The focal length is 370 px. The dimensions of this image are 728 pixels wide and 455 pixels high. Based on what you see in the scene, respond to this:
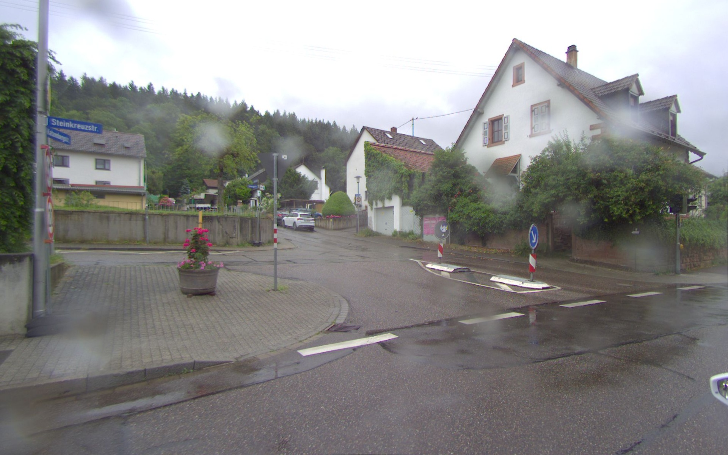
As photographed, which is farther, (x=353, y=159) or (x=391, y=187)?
(x=353, y=159)

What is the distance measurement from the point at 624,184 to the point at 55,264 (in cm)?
1660

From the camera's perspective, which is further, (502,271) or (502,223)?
(502,223)

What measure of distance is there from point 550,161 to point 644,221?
4.11 meters

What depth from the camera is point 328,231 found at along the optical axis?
101 ft

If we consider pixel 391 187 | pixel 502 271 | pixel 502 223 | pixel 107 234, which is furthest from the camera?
pixel 391 187

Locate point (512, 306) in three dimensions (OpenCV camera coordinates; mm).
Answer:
(4041, 2021, 10354)

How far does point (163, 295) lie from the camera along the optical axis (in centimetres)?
710

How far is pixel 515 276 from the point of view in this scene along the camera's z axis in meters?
10.5

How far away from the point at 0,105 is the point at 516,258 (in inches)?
454

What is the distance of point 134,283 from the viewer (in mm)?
7596

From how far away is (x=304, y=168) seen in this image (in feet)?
194

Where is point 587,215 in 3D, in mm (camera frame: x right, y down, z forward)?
(8772, -557, 14861)

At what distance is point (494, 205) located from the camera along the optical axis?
63.4ft

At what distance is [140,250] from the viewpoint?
12.9m

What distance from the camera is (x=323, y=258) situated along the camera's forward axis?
13753mm

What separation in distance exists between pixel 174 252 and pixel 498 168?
16.5 m

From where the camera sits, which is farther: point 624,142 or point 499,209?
point 499,209

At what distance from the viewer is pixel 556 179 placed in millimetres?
15241

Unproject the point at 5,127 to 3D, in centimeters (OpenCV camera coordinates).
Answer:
(-611, -168, 631)

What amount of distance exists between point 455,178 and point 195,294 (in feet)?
57.9

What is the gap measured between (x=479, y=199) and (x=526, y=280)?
1128cm

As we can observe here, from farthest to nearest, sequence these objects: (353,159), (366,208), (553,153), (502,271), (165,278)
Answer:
(353,159)
(366,208)
(553,153)
(502,271)
(165,278)
